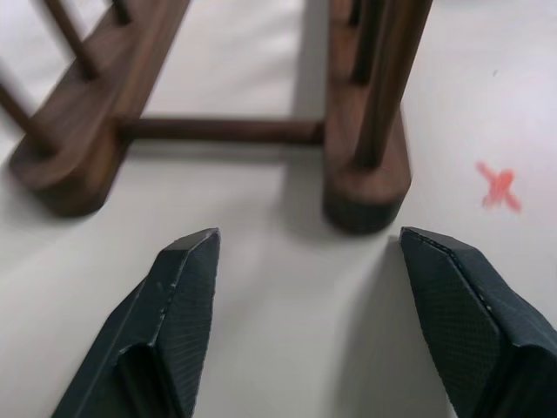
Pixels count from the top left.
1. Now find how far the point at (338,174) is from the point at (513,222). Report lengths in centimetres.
approx 6.1 centimetres
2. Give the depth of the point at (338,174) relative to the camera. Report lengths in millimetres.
Roughly 100 millimetres from the viewpoint.
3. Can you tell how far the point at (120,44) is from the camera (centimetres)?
I'd say 15.0 centimetres.
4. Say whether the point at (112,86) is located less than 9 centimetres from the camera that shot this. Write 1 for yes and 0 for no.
0
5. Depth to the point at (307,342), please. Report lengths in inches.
Its depth is about 3.6 inches.
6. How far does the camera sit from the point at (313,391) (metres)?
The camera is 0.085 metres from the point at (313,391).
